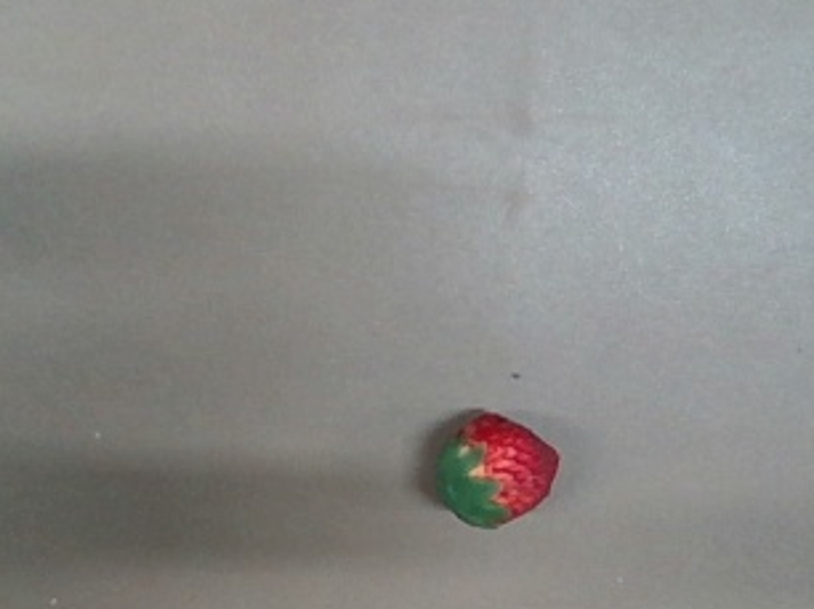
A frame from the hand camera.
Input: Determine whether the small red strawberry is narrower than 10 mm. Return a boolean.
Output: false
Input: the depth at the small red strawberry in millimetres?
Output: 291 mm
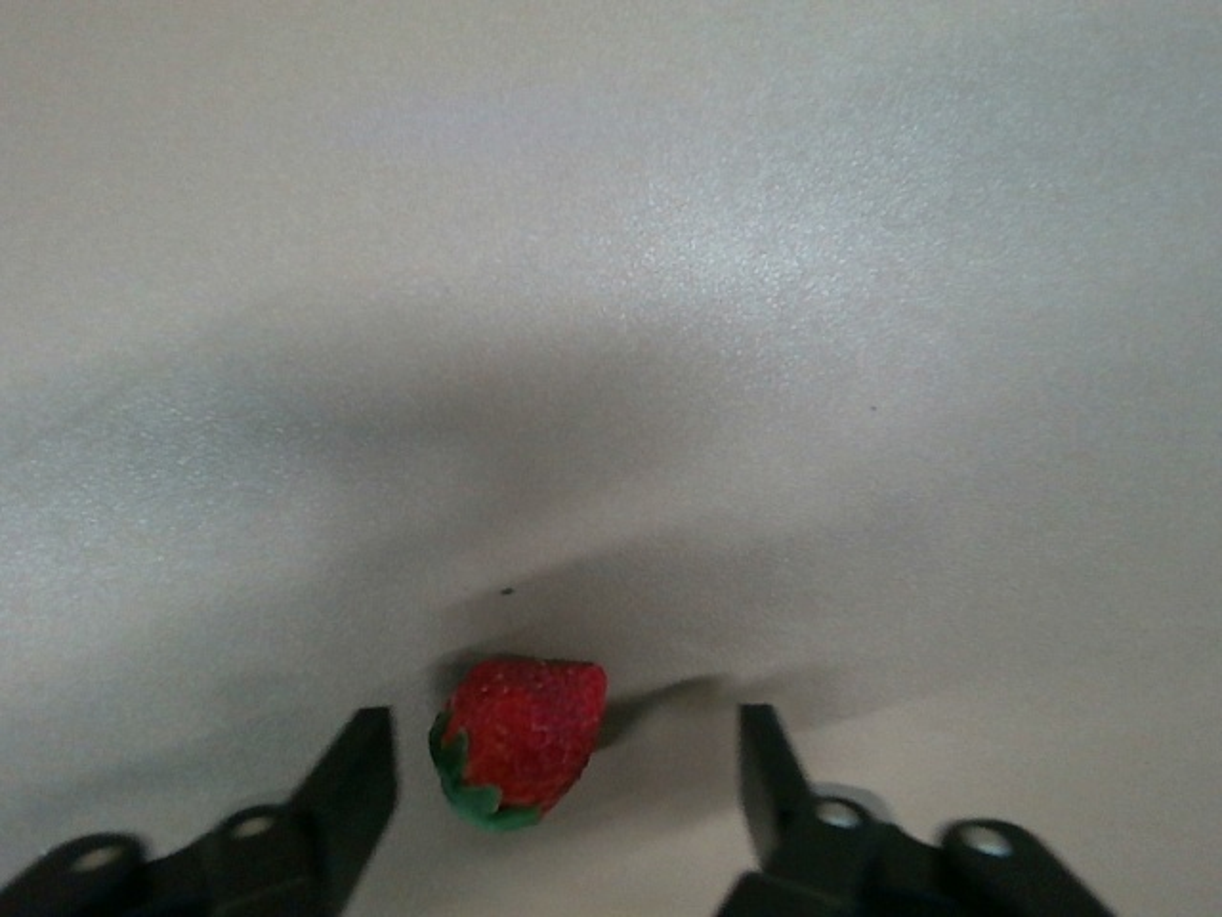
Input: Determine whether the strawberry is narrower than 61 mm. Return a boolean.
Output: true
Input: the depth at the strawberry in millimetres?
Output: 146 mm
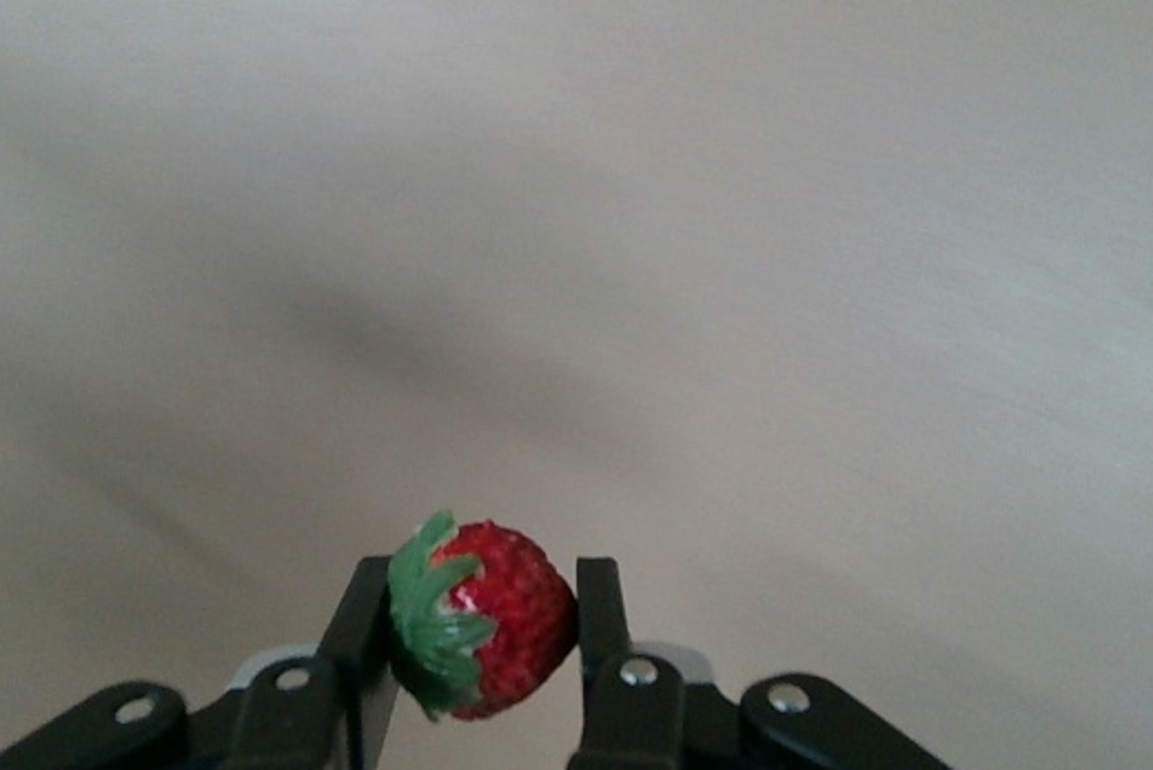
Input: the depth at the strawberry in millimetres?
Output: 132 mm
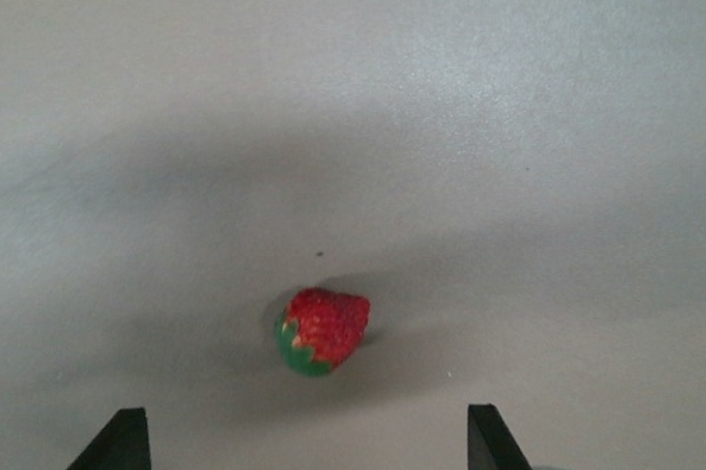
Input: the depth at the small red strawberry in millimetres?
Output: 203 mm
